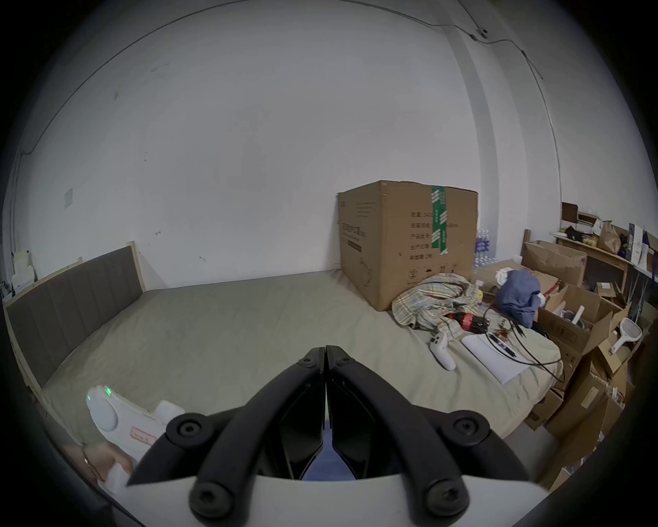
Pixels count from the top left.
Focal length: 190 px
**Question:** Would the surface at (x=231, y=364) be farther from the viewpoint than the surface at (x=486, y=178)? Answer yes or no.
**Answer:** no

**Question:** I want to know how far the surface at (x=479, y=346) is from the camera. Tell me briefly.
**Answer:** 44.1 cm.

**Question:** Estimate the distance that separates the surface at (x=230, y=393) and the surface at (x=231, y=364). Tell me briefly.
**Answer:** 10.9 cm

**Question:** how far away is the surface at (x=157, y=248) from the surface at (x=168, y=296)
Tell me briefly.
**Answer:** My estimate is 38.4 cm.

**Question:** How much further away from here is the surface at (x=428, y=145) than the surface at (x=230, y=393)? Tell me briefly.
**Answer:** Roughly 83.3 cm farther from the camera.

